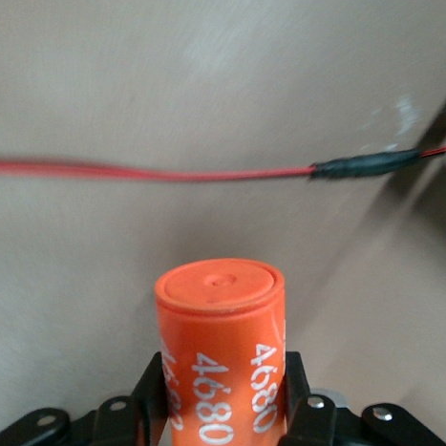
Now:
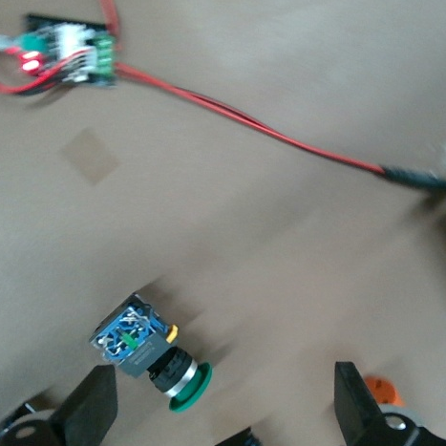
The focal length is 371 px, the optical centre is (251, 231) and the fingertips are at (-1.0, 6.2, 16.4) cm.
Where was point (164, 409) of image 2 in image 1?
out of view
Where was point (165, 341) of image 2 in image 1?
out of view
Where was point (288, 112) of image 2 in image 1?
[149, 137]
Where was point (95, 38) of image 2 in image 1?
out of view
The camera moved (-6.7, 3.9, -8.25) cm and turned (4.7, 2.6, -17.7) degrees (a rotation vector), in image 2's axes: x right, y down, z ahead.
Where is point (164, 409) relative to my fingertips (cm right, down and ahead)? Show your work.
In image 1: out of view, so can't triangulate
Estimated depth ≈ 27.2 cm
Right of the camera = (x - centre x) × depth / focal length = (164 - 251) × 27.2 / 371 = -6.4 cm
Down from the camera = (y - centre y) × depth / focal length = (409 - 231) × 27.2 / 371 = 13.1 cm
Offset = (right, down, depth) - fingertips = (-6.4, 13.1, 27.2) - (-1.0, 6.2, 16.4) = (-5.4, 6.9, 10.8) cm
Would the fingertips close on that exact spot? no
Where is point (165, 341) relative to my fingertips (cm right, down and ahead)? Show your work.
In image 1: out of view, so can't triangulate
Estimated depth ≈ 23.6 cm
Right of the camera = (x - centre x) × depth / focal length = (165 - 251) × 23.6 / 371 = -5.5 cm
Down from the camera = (y - centre y) × depth / focal length = (341 - 231) × 23.6 / 371 = 7.0 cm
Offset = (right, down, depth) - fingertips = (-5.5, 7.0, 23.6) - (-1.0, 6.2, 16.4) = (-4.5, 0.8, 7.2) cm
Would the fingertips close on that exact spot? no
